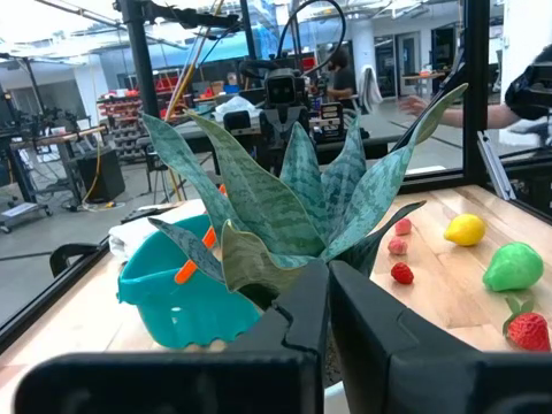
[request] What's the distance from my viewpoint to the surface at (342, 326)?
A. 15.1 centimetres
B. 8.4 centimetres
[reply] B.
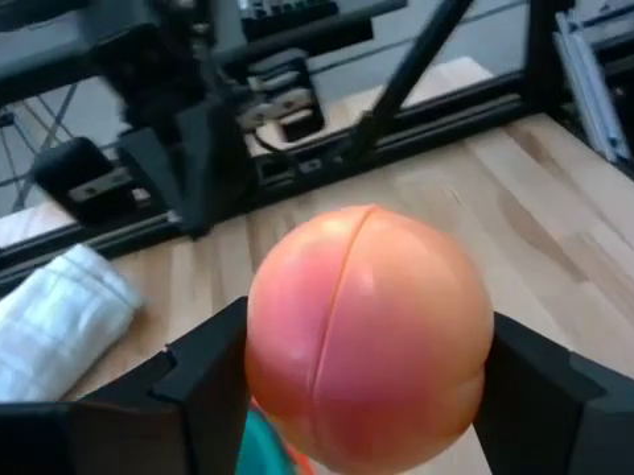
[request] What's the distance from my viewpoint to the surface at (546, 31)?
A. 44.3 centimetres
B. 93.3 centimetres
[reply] A.
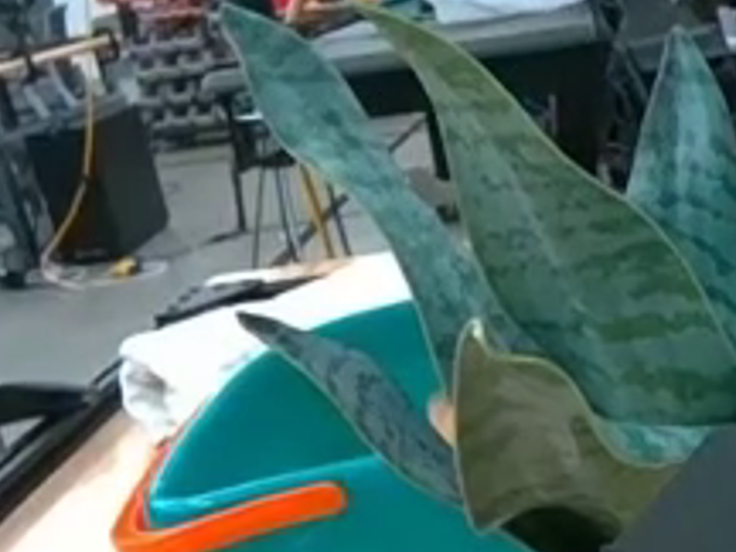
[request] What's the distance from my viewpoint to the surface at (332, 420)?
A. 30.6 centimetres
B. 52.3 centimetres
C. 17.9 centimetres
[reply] B.
